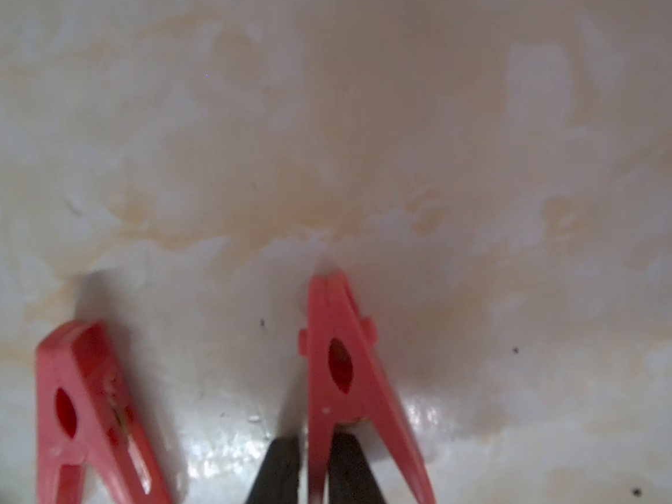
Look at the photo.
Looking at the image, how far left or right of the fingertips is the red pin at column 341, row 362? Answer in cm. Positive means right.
+0.7
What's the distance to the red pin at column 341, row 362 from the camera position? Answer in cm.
8.1
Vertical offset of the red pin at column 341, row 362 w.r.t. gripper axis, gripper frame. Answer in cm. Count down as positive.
-3.2
